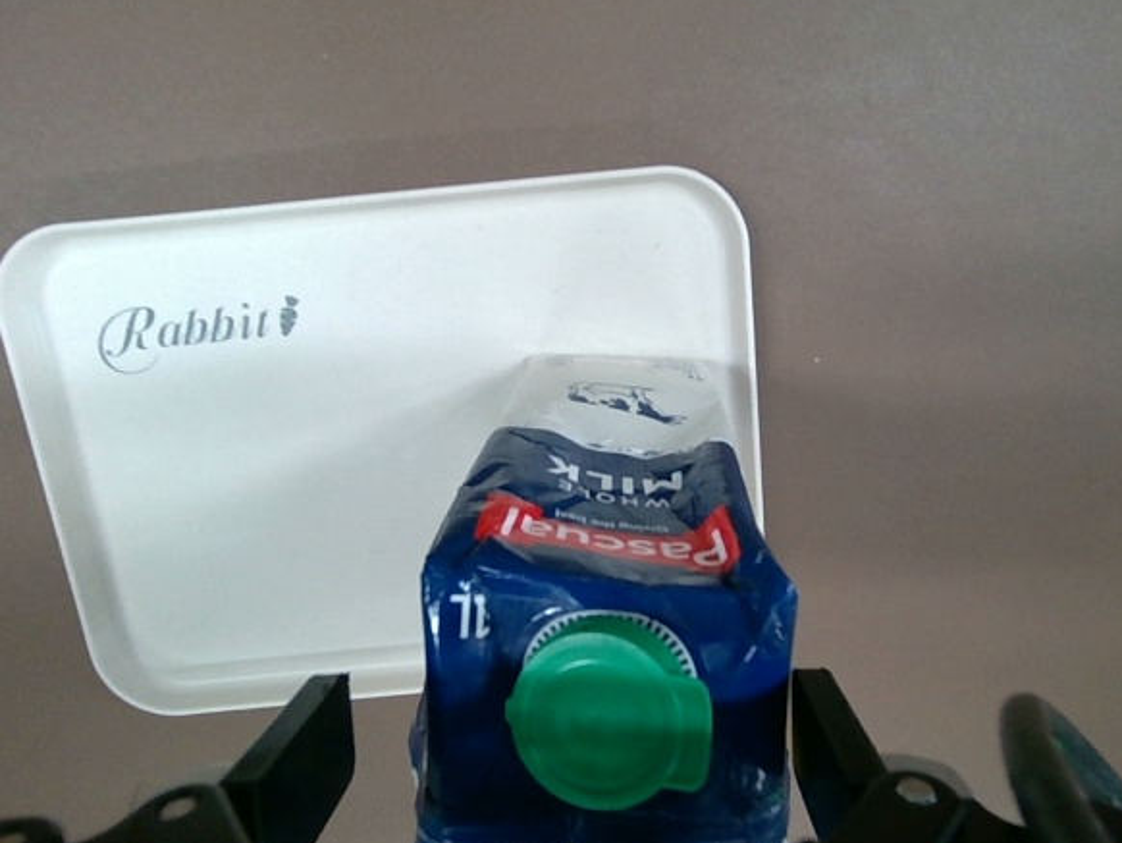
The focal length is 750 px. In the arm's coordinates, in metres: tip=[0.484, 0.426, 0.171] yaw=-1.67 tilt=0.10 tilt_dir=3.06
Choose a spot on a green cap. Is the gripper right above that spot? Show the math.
Green cap: at (606, 712)
Spot straight below the gripper: (572, 683)
Offset right in the image ~ 0.008 m
Offset up in the image ~ 0.016 m (measured parallel to the ground, though from here the point appears below the landing spot)
Image right, in the arm's axes = (cos(yaw), sin(yaw)) = (cos(-1.67), sin(-1.67)) = (-0.099, -0.995)
Image up, in the arm's axes = (-sin(yaw), cos(yaw)) = (0.995, -0.099)
Move = offset right * image right + offset up * image up = 0.008 * (-0.099, -0.995) + 0.016 * (0.995, -0.099) = (0.015, -0.010) m
Target = tip + move = (0.484, 0.426) + (0.015, -0.010) = (0.499, 0.416) m
Distance to move = sqrt(0.015**2 + (-0.010)**2) = 0.018 m
Lined up (within 0.02 m)? 0.018 < 0.02, so yes
